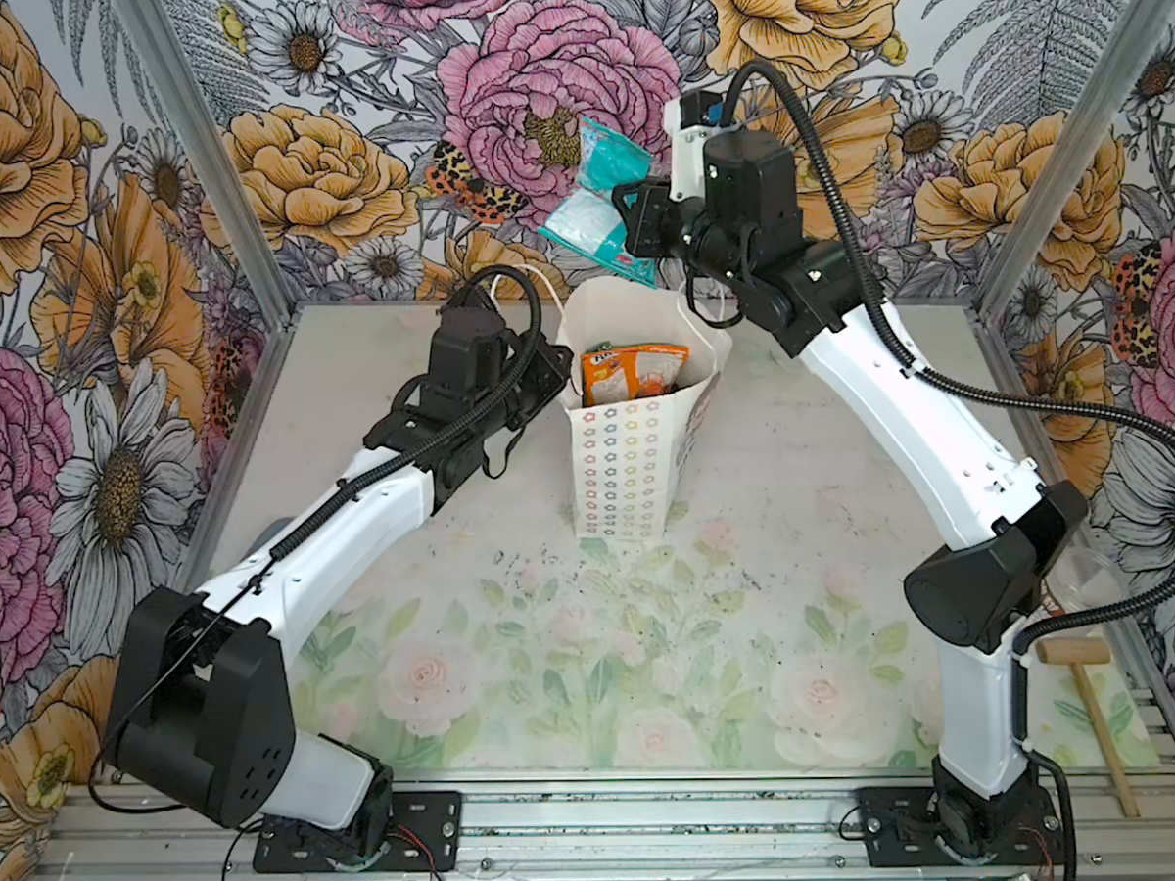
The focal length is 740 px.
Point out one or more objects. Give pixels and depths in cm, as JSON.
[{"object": "aluminium front rail", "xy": [492, 863], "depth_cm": 74.8}]
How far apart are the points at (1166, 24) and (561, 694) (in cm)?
105.8
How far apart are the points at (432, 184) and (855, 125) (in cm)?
60.9
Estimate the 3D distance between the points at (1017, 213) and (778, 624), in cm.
73.8
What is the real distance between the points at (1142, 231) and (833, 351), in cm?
65.9
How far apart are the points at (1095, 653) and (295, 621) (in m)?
0.879
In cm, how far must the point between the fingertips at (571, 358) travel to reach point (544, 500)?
25.1
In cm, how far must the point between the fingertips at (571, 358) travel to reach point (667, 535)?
28.6
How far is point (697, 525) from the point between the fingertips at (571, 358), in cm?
30.3
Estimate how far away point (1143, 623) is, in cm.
93.4
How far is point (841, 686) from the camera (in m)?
0.852
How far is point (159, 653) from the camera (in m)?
0.431
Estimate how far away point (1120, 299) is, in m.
0.972
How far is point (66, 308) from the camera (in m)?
0.780
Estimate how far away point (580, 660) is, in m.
0.867
